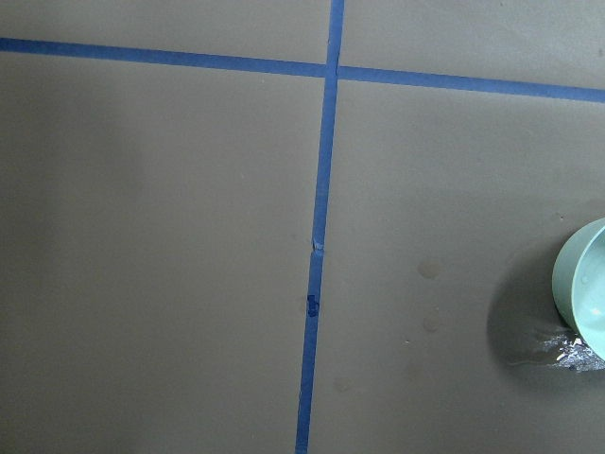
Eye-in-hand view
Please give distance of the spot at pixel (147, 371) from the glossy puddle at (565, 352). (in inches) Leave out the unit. 13.0
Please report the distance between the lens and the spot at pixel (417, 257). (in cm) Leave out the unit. 34.0
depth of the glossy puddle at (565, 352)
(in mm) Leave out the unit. 348
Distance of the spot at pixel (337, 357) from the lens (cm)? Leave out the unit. 34.5
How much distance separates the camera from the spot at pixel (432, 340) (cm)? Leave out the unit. 34.6
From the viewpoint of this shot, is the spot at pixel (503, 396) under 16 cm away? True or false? false
